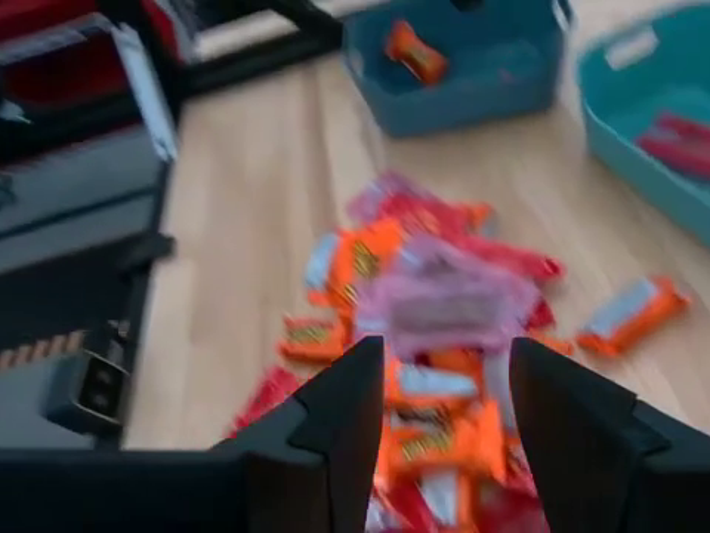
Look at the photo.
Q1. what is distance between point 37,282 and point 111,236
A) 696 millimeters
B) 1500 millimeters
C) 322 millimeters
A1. C

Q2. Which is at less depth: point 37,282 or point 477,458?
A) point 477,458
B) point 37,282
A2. A

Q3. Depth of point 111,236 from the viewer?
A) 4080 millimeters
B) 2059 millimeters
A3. B

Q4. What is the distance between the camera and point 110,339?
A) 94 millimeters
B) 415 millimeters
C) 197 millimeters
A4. B

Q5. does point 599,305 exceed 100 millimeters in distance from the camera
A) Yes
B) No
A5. A

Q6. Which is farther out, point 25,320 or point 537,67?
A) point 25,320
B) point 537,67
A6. A

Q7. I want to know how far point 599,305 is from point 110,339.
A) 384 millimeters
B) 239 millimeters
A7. A

